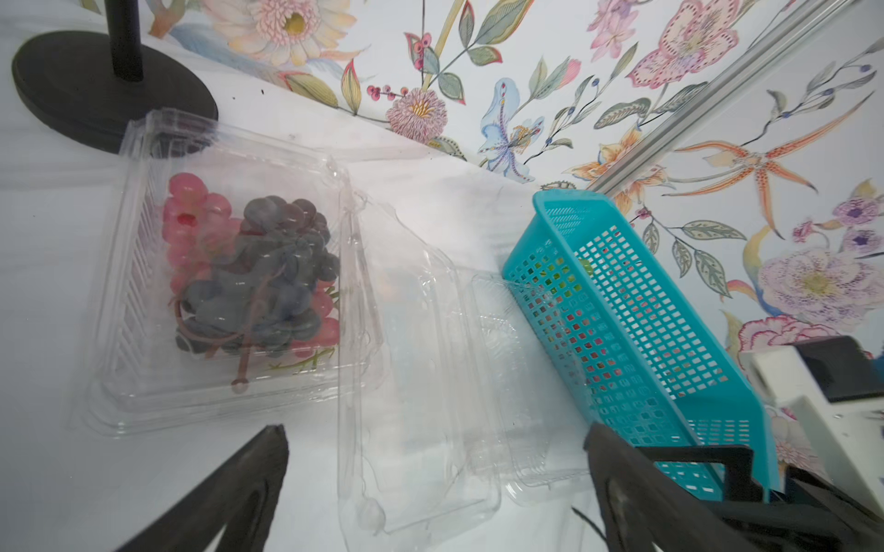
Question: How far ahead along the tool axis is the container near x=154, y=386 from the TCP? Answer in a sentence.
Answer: Moving straight along its axis, the tool tip reaches the level of the container near x=154, y=386 after 0.061 metres.

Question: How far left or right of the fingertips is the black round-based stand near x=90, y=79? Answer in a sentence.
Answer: Measured left/right from the fingertips, the black round-based stand sits 0.244 metres to the left.

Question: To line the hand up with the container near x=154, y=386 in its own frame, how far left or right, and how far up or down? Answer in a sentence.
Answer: To line the gripper up with the container near x=154, y=386 in its own frame, it should move 0.155 metres to the left and 0.042 metres down.

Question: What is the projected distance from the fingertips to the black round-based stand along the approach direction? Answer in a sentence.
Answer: The gripper's remaining advance to be level with the black round-based stand is 0.187 metres.

